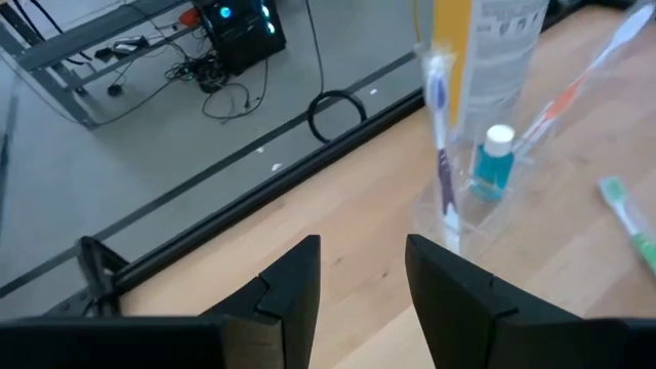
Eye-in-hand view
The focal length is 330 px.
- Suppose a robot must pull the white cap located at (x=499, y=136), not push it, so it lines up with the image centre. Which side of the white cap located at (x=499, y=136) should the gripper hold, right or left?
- Left
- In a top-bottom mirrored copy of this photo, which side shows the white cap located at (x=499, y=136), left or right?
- Right
